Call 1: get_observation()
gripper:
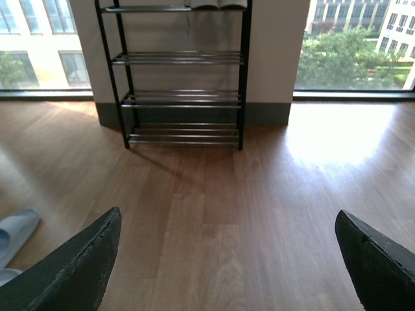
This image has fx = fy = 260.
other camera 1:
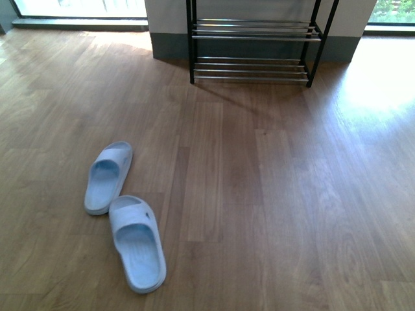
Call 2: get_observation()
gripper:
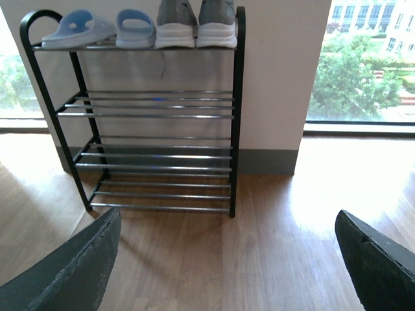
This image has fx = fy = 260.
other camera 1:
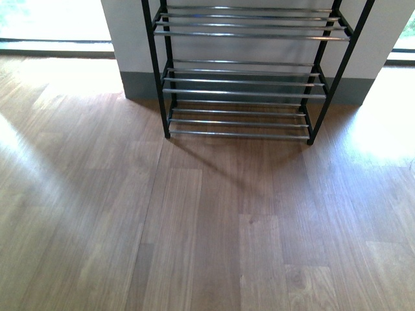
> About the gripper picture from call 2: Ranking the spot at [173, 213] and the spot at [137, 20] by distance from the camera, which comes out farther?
The spot at [173, 213], by depth.
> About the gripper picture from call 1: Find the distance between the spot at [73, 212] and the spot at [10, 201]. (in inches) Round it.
Just about 9 inches.
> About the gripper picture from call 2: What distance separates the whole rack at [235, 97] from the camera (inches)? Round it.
I'd say 24 inches.
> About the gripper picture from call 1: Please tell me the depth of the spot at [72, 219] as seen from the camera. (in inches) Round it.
Roughly 30 inches.
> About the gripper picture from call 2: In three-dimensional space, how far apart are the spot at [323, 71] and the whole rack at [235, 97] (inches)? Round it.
Just about 30 inches.
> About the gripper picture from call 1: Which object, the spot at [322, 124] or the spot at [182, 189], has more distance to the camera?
The spot at [322, 124], it's more distant.
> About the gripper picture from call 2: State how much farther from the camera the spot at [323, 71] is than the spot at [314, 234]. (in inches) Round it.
Around 17 inches, I think.
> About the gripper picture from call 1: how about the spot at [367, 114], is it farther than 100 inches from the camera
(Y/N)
N
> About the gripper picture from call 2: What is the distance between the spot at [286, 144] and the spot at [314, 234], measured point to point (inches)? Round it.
I'd say 14 inches.
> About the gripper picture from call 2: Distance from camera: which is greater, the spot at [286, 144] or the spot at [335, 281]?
the spot at [286, 144]
